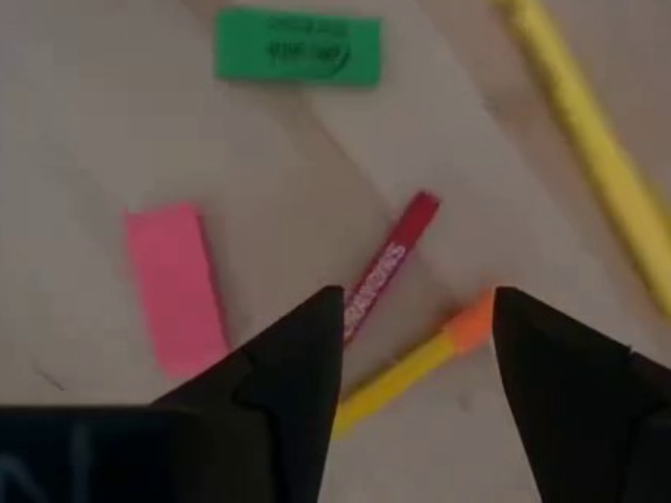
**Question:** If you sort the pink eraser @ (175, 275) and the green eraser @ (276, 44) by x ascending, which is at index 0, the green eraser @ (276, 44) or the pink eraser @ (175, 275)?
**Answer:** the pink eraser

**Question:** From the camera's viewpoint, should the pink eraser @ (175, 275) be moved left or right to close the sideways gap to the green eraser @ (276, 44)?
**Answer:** right

